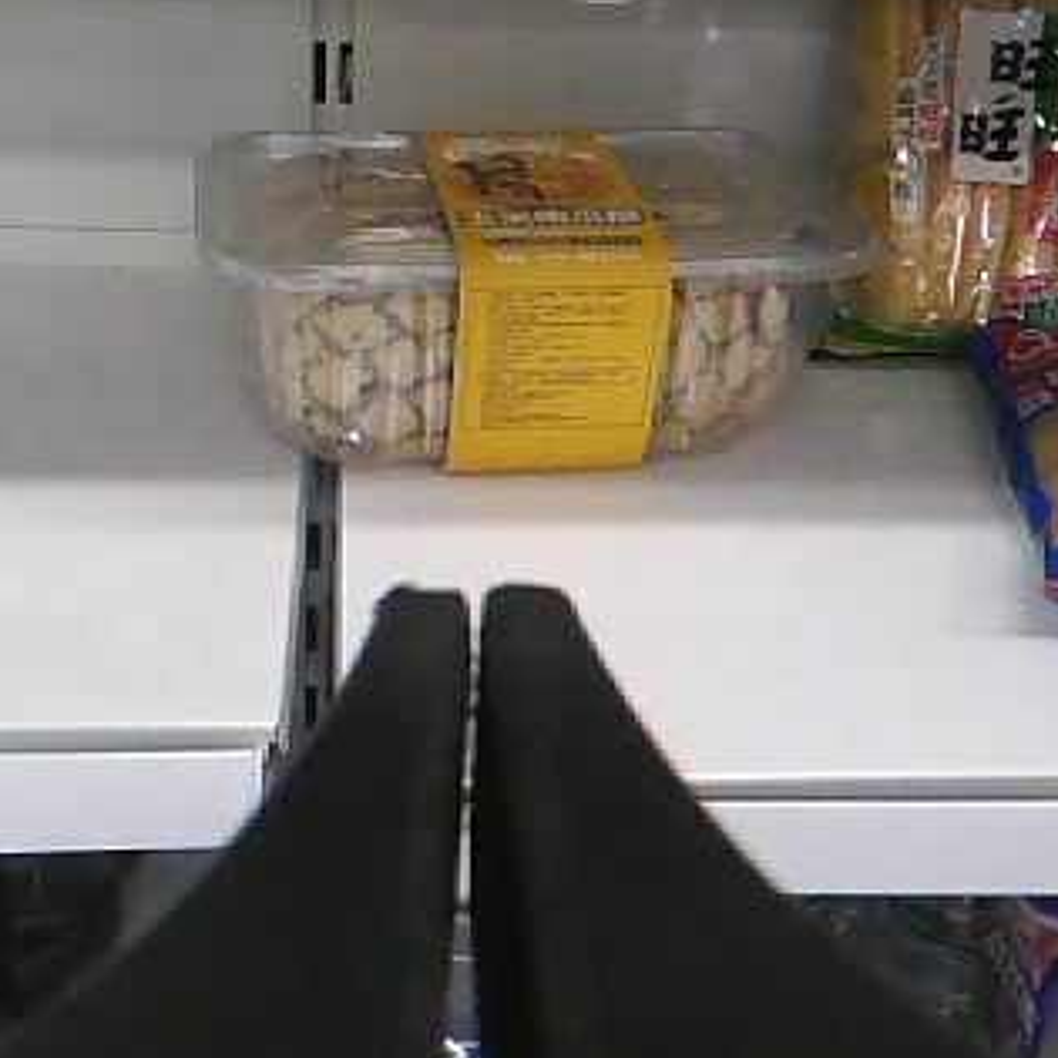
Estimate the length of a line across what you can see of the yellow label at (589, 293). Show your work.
Physical size ≈ 7.0 cm
Endpoints: (461, 304), (669, 287)
Size in pixels = √((669 − 461)² + (304 − 287)²) = 209 px
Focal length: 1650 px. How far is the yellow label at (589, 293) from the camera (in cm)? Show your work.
Distance from the camera = focal length × physical size / size in pixels = 1650 × 7.0 / 209 = 55.3 cm
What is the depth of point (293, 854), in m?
0.080
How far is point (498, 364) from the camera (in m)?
0.561
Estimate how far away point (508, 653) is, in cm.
10.3
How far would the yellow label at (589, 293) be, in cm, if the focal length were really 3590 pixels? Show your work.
Distance from the camera = focal length × physical size / size in pixels = 3590 × 7.0 / 209 = 120.2 cm
